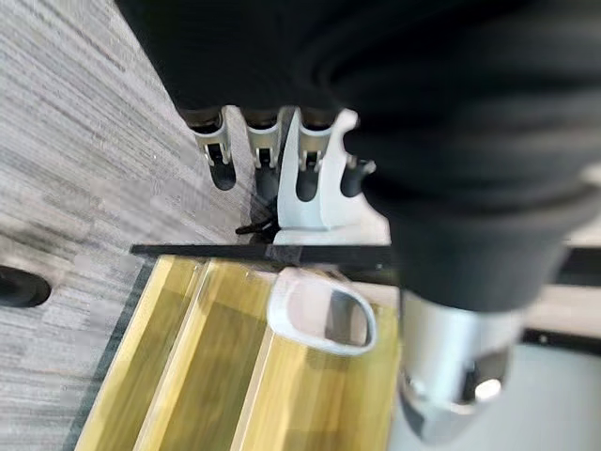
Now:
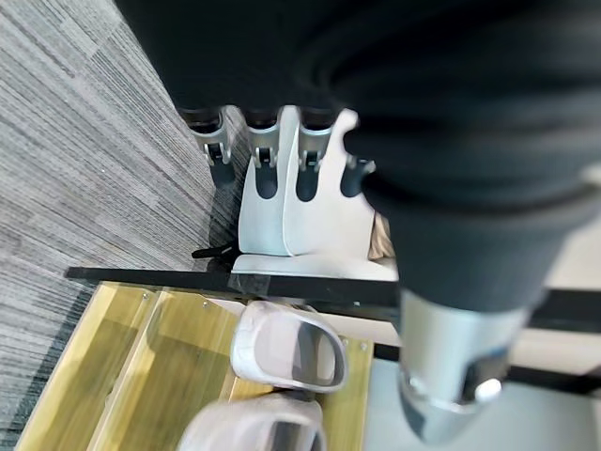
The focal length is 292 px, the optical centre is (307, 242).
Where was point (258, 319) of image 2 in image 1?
[291, 283]
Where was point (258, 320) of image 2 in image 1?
[291, 284]
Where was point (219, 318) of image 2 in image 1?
[260, 287]
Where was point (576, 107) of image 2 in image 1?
on the gripper
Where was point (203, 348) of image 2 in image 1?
[246, 313]
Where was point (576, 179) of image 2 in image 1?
on the gripper
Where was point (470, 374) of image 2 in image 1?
on the gripper
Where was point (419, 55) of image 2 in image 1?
on the gripper
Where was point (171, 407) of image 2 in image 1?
[222, 362]
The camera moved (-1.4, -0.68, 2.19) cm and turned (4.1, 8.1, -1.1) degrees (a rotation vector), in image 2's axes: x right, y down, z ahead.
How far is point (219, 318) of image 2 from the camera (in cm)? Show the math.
Same point in image 1: (260, 287)
Lens distortion: small
Without the rotation = (260, 287) rotated by (-4.1, -8.1, 1.1) degrees = (214, 309)
Parallax in y = 309 − 318 = -9 px, too small to triangulate
Depth by eye ≈ 43.3 cm
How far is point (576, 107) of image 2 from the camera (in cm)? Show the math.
Same point in image 1: it moves with the camera, so can't triangulate
Depth by eye ≈ 3.8 cm
